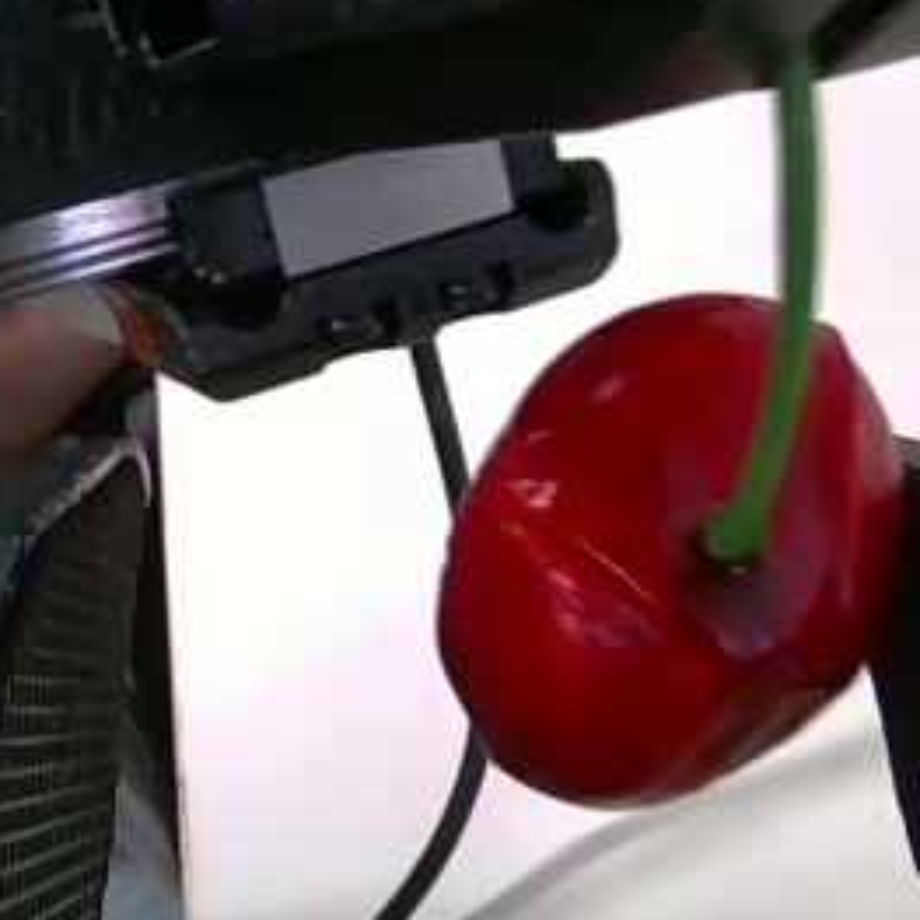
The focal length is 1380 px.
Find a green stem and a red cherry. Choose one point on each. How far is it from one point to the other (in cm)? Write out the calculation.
Green stem: at (736, 533), depth ~ 7.2 cm
Red cherry: at (627, 666), depth ~ 7.4 cm
Gap in the image plane ~ 0.9 cm
Depth gap = 7.4 - 7.2 = 0.2 cm
Straight-line distance = sqrt(gap in the image plane**2 + depth gap**2) = sqrt(0.9**2 + 0.2**2) = 0.9 cm
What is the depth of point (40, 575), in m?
0.078
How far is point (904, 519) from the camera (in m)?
0.088
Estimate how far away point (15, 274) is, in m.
0.095
